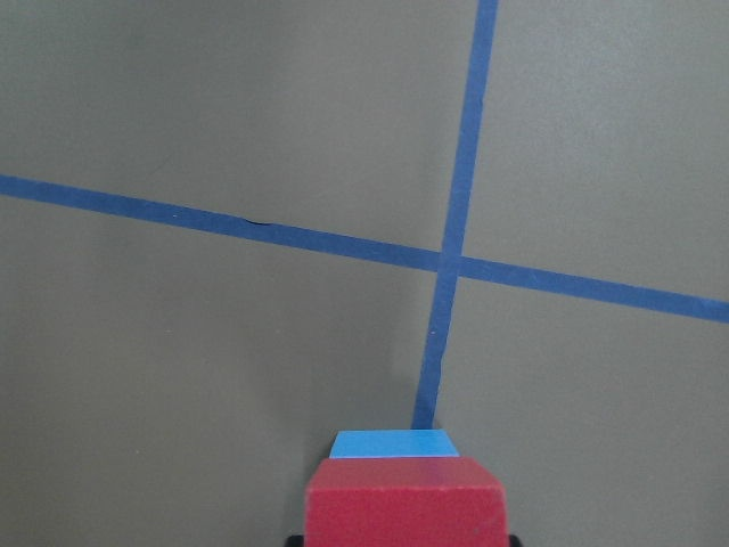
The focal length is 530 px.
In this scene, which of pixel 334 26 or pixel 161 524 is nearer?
pixel 161 524

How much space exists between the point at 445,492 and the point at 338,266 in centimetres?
13.6

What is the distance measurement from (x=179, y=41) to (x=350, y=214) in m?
0.12

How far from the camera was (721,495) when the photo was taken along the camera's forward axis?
9.61 inches

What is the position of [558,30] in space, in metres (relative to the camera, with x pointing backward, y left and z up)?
(-0.266, -0.098, 0.124)

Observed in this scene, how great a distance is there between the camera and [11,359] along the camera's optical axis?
255mm

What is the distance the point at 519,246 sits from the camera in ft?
0.84

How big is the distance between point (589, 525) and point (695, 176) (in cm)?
17.5

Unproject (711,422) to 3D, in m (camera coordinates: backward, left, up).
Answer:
(-0.248, -0.163, -0.069)

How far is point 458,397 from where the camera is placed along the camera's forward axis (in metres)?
0.25

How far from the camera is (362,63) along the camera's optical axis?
0.27m

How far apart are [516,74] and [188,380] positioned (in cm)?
22.0

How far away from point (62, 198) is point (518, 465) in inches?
10.08

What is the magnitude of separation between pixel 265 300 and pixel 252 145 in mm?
77

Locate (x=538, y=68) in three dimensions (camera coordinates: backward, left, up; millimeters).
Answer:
(-264, -87, 103)

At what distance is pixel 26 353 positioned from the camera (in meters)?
0.26

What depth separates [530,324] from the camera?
25.3cm

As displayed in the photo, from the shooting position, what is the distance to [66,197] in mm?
261

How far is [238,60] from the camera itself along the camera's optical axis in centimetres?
26.7
